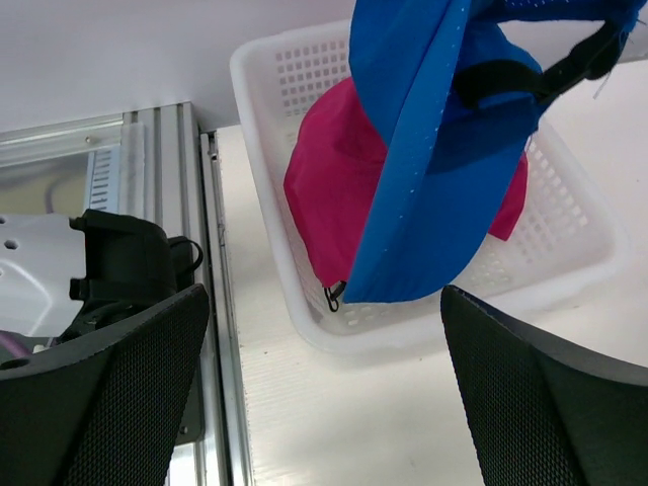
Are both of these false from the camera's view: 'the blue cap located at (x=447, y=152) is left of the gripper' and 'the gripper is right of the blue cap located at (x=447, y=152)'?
Yes

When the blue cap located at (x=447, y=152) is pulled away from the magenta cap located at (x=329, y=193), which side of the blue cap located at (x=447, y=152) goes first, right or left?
Right

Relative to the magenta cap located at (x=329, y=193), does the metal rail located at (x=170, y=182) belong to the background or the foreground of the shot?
The background

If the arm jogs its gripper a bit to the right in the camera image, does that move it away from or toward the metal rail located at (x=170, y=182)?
Away from

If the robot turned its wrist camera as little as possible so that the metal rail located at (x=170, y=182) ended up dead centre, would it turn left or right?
Left

